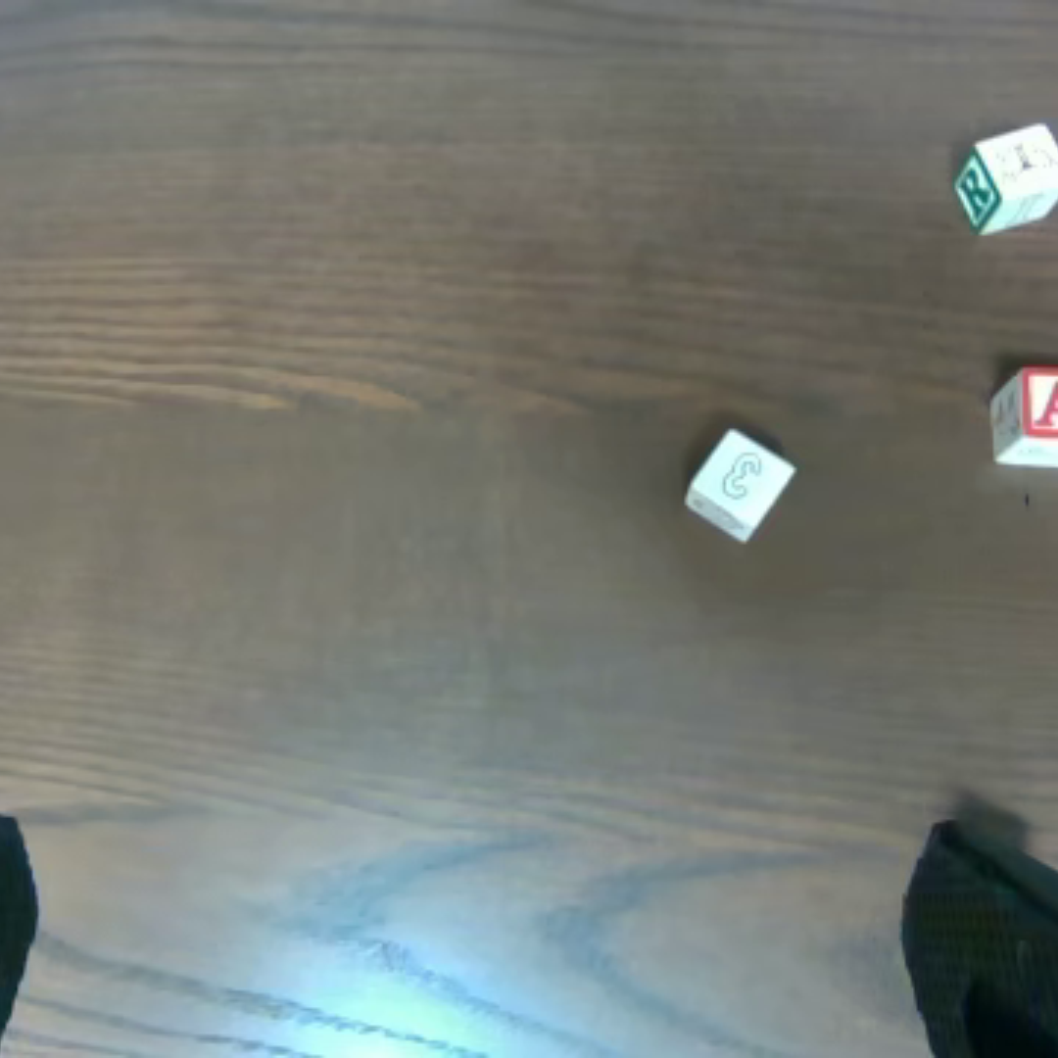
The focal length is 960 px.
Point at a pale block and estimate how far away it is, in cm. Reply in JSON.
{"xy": [1018, 174], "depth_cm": 39.4}
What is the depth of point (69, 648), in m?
0.427
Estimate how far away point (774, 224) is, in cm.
43.5
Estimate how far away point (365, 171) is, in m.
0.472
